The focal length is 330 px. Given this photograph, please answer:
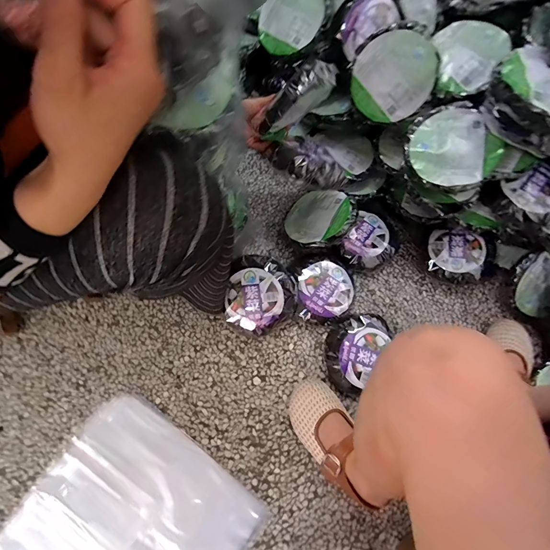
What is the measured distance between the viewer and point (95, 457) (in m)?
0.607

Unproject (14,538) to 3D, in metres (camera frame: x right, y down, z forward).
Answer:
(-0.449, 0.454, 0.562)

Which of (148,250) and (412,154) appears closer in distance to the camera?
(148,250)

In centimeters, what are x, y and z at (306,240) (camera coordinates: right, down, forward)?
(6.8, -7.4, 70.4)

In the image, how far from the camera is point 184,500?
1.941 feet

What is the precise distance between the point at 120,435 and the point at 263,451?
276 mm

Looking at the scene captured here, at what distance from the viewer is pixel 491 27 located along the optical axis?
0.586 meters

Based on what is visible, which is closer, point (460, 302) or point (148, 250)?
point (148, 250)

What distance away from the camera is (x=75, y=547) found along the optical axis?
1.824 feet

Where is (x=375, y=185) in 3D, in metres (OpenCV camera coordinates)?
(0.239, -0.213, 0.774)

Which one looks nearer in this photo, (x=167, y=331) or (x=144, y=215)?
(x=144, y=215)

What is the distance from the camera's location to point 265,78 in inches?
31.90

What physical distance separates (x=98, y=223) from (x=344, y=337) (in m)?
0.532

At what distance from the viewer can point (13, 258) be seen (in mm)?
257

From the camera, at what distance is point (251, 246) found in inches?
30.26

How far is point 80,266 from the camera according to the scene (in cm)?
30.5

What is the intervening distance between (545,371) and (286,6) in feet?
3.070

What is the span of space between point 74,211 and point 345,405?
60.3 cm

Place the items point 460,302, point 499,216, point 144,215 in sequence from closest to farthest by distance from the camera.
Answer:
point 144,215, point 499,216, point 460,302

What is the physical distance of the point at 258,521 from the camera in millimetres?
587

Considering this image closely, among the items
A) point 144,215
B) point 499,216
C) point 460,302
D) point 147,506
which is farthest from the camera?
point 460,302

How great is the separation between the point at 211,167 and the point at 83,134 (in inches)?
10.35

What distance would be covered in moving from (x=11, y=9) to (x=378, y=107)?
0.611 metres
